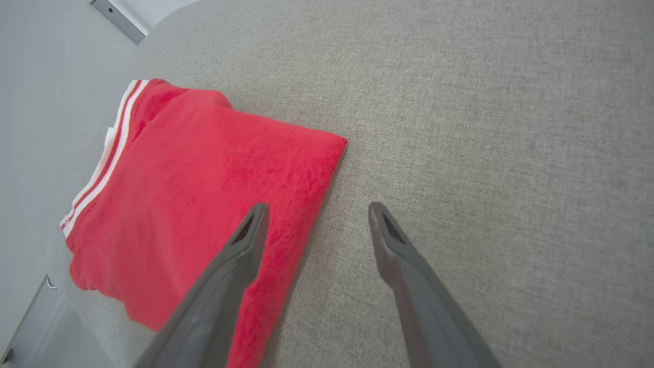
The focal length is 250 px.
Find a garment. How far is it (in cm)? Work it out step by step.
Pixel: (204, 189)
Opposite edges: (146, 327), (233, 110)
Size in pixels = √((233 - 146)² + (327 - 110)²) = 234 px
Actual size ≈ 14.1 cm
Distance from the camera = focal length · actual size / size in pixels = 250 · 14.1 / 234 = 15.1 cm
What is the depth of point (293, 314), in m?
0.138
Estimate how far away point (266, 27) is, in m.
0.260
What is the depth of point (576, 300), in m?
0.093
